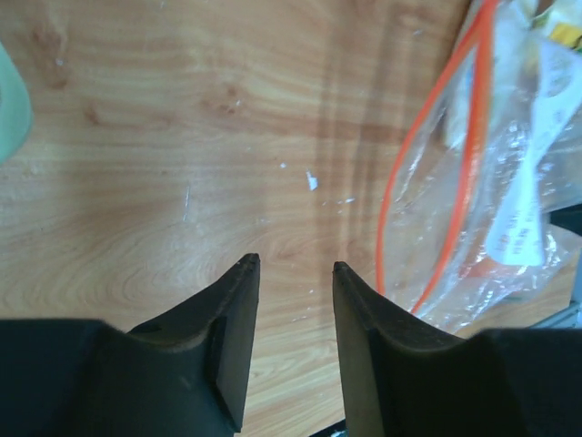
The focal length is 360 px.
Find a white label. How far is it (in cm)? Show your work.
Pixel: (514, 237)
Edges: (511, 264), (561, 47)
Apparent span = √((561 - 511)² + (264 - 47)²) = 223 px
Real span ≈ 13.2 cm
Distance from the camera = focal length × real span / apparent span = 360 × 13.2 / 223 = 21.3 cm
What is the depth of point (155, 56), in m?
0.187
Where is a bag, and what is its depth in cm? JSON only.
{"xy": [487, 159], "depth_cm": 21.7}
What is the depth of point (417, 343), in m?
0.066
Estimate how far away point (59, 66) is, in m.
0.164
